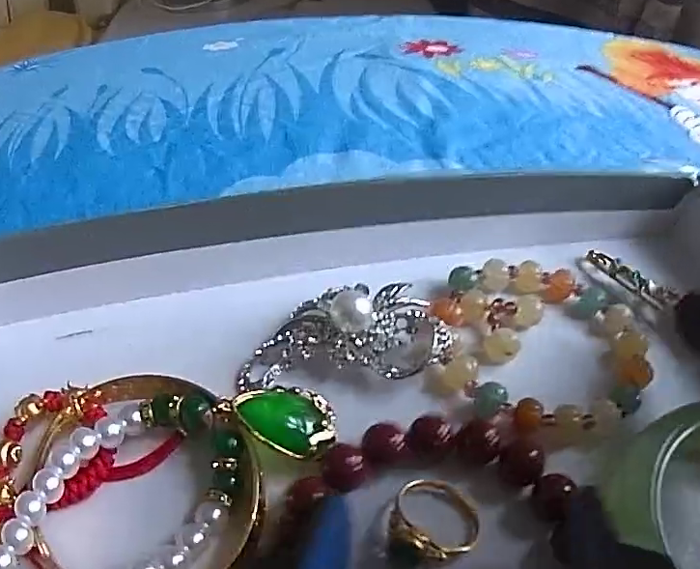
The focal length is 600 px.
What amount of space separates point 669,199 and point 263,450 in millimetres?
173

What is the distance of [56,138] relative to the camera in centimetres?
26.2

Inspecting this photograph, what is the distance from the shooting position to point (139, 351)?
165 mm

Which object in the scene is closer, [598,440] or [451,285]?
[598,440]

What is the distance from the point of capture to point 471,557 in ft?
0.405

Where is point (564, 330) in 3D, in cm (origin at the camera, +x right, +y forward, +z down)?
(6.6, 17.5, 1.4)

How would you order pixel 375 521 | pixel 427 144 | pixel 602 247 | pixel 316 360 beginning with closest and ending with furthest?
pixel 375 521 → pixel 316 360 → pixel 602 247 → pixel 427 144

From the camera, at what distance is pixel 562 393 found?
0.159 metres

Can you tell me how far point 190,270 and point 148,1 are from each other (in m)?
0.908

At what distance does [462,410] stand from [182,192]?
13.9 centimetres

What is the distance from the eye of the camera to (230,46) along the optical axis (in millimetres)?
340

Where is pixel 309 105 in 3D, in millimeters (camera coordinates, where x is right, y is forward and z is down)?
(-22, 282, -87)

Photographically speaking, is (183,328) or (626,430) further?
(183,328)

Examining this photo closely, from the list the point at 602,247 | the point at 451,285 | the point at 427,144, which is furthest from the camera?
the point at 427,144

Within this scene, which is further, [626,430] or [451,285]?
[451,285]

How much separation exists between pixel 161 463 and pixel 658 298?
0.163m

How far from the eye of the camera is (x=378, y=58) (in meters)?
0.329

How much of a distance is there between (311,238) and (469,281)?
0.050 meters

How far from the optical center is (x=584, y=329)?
0.176 meters

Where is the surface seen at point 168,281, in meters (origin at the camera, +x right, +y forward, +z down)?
(-0.056, 0.178, -0.002)

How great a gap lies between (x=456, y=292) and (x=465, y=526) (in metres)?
0.074

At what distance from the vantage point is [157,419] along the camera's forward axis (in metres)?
0.141

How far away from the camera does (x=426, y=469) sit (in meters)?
0.139
